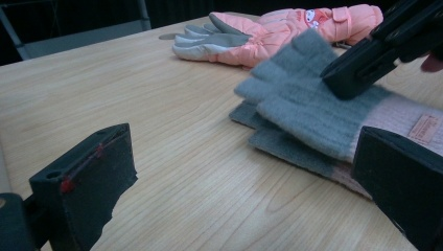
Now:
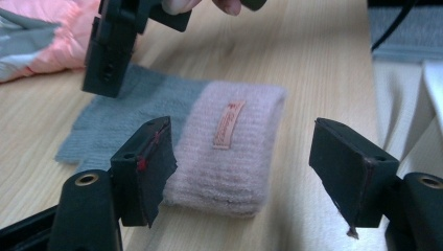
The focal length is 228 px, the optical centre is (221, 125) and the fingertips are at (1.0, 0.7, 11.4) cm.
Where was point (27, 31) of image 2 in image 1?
[227, 34]
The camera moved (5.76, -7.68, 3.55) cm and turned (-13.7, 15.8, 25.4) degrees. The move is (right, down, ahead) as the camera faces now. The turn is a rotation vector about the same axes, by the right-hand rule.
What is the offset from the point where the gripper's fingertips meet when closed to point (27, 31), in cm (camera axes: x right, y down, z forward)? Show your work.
Same point in image 1: (227, 34)
Lens distortion: small
Without the rotation = (227, 34) rotated by (13.7, -15.8, -25.4) degrees = (99, -21)
Disparity in x = 99 - 27 = 72 px
Pixels from centre = 99 - 221 = -122 px
Depth = (focal length * move right - pixels from centre * move ahead) / disparity = (228 * 5.76 - (-122) * 3.55) / 72 = (1313.28 - (-433.1)) / 72 = 1746.38 / 72 = 24.3 cm
Right of the camera ~ -20.9 cm
Down from the camera ~ -10.1 cm
Offset = (right, down, depth) - fingertips = (-20.9, -10.1, 24.3) - (1.0, 0.7, 11.4) = (-21.9, -10.8, 12.9) cm
Between the fingers? no
